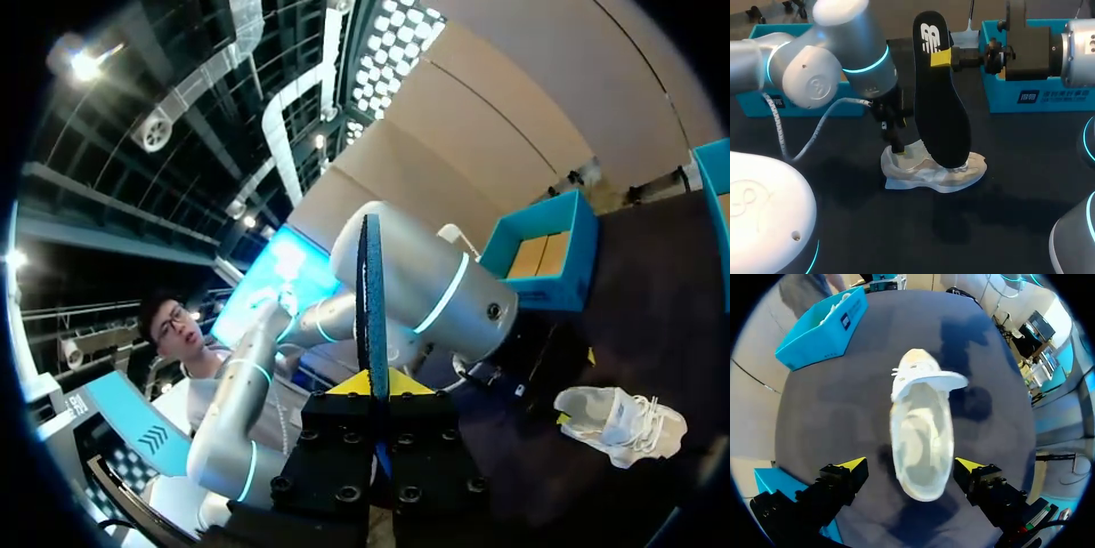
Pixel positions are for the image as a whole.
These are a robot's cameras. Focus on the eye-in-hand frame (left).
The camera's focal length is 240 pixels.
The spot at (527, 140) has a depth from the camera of 1618 mm.
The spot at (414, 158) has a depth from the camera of 2095 mm.
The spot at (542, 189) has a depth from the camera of 1933 mm.
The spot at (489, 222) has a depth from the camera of 2293 mm.
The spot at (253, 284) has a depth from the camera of 1630 mm.
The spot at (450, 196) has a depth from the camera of 2184 mm.
